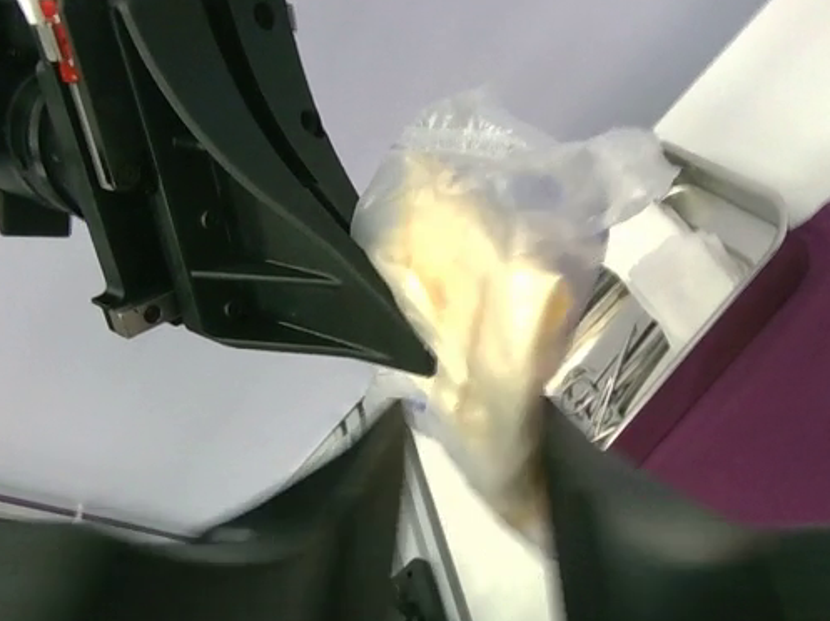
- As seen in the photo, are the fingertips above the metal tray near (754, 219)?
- no
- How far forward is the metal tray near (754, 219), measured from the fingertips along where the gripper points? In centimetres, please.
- about 24.5 centimetres
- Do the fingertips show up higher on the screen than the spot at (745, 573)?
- yes
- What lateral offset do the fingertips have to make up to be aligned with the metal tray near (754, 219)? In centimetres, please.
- 17.9 centimetres right
